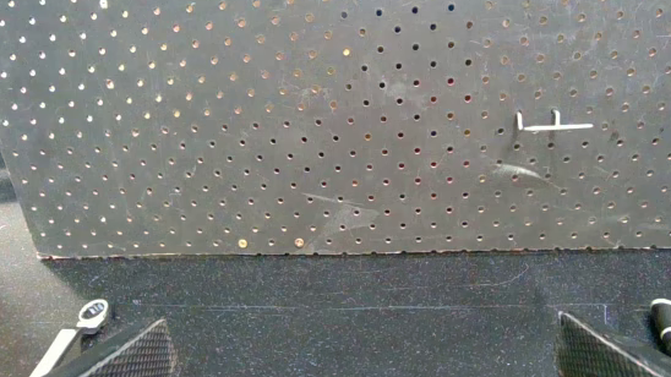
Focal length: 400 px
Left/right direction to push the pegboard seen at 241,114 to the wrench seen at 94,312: left.
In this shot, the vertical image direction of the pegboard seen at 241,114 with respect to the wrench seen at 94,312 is up.
